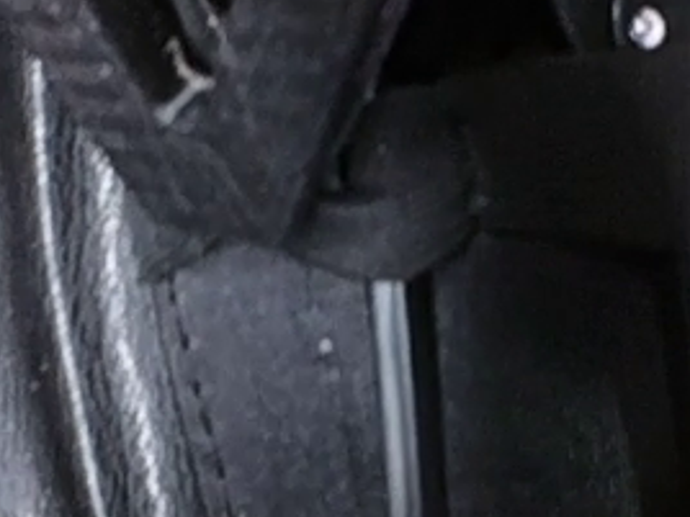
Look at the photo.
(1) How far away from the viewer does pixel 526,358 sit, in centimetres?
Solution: 9.2 cm
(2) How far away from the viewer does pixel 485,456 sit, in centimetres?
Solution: 9.3 cm
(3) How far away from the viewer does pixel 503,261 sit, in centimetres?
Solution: 9.0 cm
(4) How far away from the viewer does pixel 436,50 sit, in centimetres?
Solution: 9.0 cm
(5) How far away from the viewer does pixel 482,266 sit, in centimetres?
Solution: 9.0 cm
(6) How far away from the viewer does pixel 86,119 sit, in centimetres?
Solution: 7.1 cm
